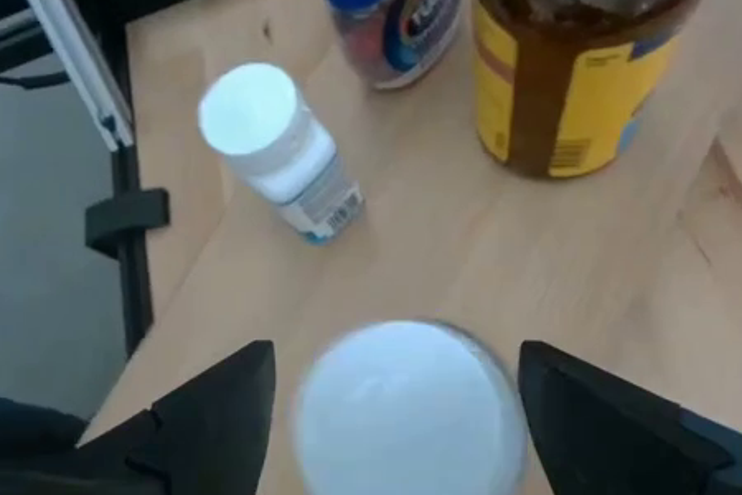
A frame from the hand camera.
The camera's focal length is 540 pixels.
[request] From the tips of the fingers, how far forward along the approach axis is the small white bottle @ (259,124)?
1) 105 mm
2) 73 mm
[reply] 1) 105 mm
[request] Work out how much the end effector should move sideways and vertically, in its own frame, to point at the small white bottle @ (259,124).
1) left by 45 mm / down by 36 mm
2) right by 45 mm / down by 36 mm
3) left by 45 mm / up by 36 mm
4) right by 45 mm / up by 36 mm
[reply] 3) left by 45 mm / up by 36 mm
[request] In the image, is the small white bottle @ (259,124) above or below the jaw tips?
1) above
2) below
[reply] 1) above
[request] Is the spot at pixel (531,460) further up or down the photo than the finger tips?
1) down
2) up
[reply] 1) down
